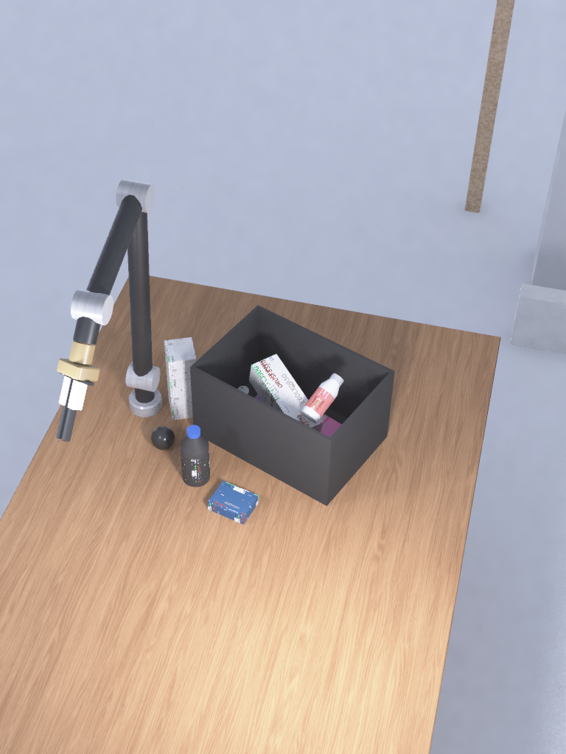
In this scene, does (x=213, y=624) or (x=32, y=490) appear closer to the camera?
(x=213, y=624)

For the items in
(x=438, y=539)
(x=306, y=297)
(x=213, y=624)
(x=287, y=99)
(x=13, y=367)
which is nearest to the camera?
(x=213, y=624)

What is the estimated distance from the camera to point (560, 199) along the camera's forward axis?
382.4 cm

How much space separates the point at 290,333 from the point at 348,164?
7.002 ft

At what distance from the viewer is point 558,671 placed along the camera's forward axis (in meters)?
3.134

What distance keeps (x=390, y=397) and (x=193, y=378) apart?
45.4cm

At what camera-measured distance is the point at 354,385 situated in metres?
2.755

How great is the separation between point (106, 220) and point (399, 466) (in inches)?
83.95

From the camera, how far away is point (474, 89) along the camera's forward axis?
5.178m

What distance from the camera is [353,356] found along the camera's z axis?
106.12 inches

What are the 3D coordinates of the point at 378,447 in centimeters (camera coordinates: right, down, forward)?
(22.5, 16.6, 278.3)

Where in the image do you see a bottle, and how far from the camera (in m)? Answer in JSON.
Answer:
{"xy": [194, 458], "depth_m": 2.618}

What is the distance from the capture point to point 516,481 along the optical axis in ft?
11.800

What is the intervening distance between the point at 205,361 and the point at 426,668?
838 millimetres

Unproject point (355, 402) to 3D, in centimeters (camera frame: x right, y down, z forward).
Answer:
(17.2, 6.0, 278.9)

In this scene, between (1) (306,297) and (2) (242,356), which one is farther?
(1) (306,297)

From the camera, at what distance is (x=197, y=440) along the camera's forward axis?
2.605m

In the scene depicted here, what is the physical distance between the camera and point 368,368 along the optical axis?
2689 millimetres
